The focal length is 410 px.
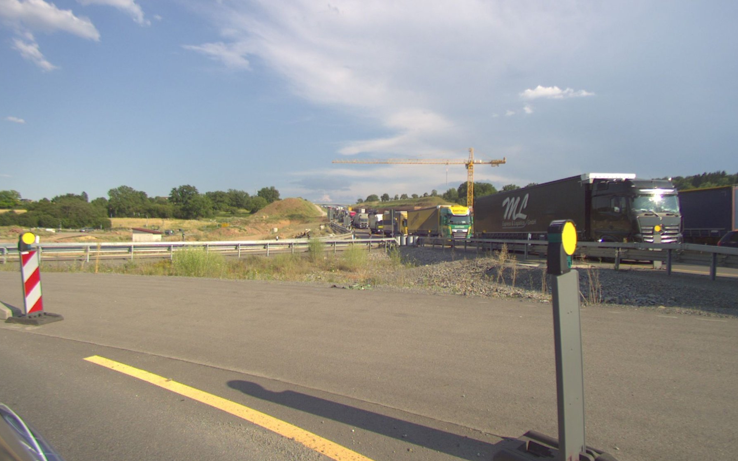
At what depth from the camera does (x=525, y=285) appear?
42.6 feet

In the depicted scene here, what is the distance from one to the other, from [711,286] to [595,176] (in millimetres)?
11773

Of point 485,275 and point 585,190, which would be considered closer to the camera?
point 485,275

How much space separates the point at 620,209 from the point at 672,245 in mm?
6596

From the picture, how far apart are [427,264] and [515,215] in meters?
6.99

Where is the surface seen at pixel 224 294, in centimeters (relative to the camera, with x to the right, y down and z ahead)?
(-329, 143, 925)

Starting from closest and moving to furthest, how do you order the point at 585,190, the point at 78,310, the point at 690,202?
the point at 78,310, the point at 585,190, the point at 690,202

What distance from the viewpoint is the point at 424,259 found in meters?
26.5

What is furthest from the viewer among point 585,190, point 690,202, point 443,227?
point 443,227

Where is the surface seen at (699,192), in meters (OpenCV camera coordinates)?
(19.94, -2.23, 25.39)

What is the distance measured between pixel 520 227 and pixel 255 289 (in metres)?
20.3

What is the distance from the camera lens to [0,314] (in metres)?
6.88

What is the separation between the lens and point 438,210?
140ft

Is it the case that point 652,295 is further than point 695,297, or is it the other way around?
point 652,295

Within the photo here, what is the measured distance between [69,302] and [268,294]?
4102 mm

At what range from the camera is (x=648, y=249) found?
1305cm

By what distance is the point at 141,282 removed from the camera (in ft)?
37.1

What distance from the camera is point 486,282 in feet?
47.9

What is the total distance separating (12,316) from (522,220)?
963 inches

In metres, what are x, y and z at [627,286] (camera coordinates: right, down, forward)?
(6.44, 1.37, 10.46)

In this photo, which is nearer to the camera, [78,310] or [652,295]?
[78,310]

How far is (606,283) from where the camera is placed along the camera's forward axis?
35.6ft

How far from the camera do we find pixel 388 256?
32.8 meters
